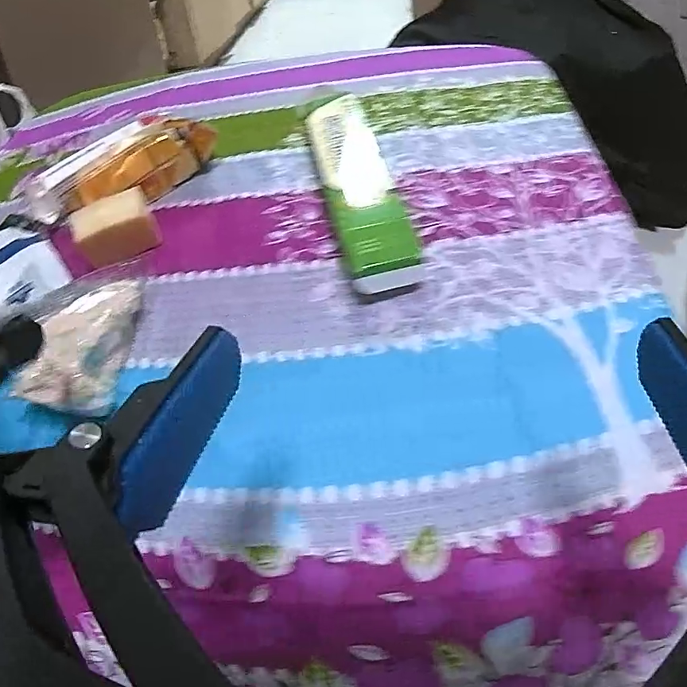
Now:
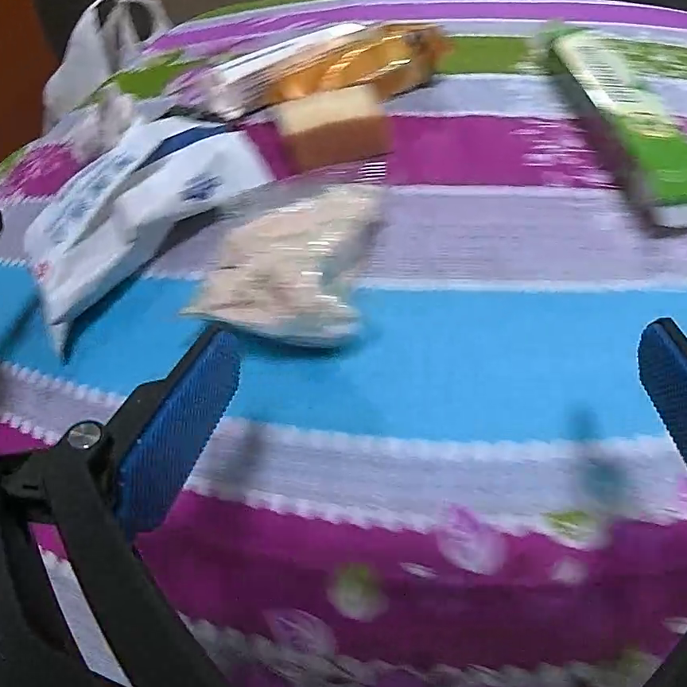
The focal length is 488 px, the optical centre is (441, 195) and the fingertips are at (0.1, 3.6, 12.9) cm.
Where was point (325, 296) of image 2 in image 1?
[86, 379]
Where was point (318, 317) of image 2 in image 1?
[83, 395]
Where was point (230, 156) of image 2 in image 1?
[40, 263]
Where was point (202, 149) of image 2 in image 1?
[19, 259]
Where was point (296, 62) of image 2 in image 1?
[96, 165]
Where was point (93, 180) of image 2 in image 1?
out of view
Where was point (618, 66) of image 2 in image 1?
[355, 132]
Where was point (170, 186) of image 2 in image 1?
out of view
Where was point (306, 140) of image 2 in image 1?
[92, 244]
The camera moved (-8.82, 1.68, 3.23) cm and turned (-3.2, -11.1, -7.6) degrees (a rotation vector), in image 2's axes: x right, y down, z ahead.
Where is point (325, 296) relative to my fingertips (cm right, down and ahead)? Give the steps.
Match in image 1: (86, 379)
Lens distortion: too large to triangulate
Depth ≈ 15.3 cm
Right of the camera ≈ -3.8 cm
Down from the camera ≈ 3.3 cm
From the fingertips = (right, down, depth) - fingertips = (-3.8, 3.3, 15.3) - (0.1, 3.6, 12.9) = (-3.9, -0.3, 2.4) cm
Between the fingers? no
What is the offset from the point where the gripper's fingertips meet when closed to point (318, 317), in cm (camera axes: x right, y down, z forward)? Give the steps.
Match in image 1: (83, 395)
Lens distortion: too large to triangulate
Depth ≈ 15.0 cm
Right of the camera ≈ -3.9 cm
Down from the camera ≈ 3.9 cm
From the fingertips = (right, down, depth) - fingertips = (-3.9, 3.9, 15.0) - (0.1, 3.6, 12.9) = (-4.0, 0.3, 2.1) cm
Between the fingers? no
